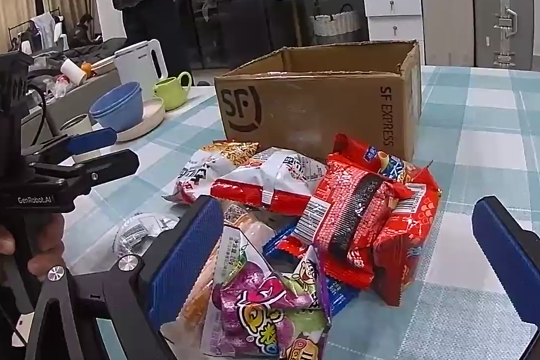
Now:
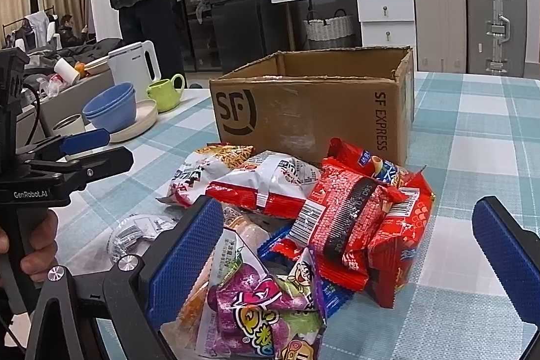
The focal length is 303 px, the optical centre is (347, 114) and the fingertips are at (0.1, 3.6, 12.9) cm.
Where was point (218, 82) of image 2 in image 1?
[222, 79]
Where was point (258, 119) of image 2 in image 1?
[263, 115]
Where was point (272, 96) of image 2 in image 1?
[277, 93]
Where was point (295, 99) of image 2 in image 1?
[300, 95]
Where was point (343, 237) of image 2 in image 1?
[349, 234]
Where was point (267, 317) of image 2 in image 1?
[271, 315]
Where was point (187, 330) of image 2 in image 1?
[191, 329]
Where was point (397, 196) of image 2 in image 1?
[403, 192]
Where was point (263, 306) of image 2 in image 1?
[266, 304]
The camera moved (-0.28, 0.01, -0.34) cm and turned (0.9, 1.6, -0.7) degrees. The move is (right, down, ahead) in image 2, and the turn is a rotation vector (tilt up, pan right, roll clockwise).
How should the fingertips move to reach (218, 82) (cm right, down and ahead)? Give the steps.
Match in image 1: (222, 79)
Lens distortion: small
Corrected for the turn = (222, 79) rotated by (-0.9, -1.6, 0.7) degrees = (213, 82)
Disparity in x = 213 - 218 = -5 px, too small to triangulate
Depth ≈ 33.2 cm
Right of the camera ≈ -15.2 cm
Down from the camera ≈ -3.8 cm
Offset = (right, down, depth) - fingertips = (-15.2, -3.8, 33.2) - (0.1, 3.6, 12.9) = (-15.3, -7.4, 20.3) cm
Between the fingers? no
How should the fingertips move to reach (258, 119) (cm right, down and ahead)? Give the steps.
Match in image 1: (263, 115)
Lens distortion: small
Corrected for the turn = (263, 115) rotated by (-0.9, -1.6, 0.7) degrees = (254, 119)
Disparity in x = 254 - 258 = -4 px, too small to triangulate
Depth ≈ 32.9 cm
Right of the camera ≈ -9.9 cm
Down from the camera ≈ 0.5 cm
Offset = (right, down, depth) - fingertips = (-9.9, 0.5, 32.9) - (0.1, 3.6, 12.9) = (-10.0, -3.1, 20.0) cm
Between the fingers? no
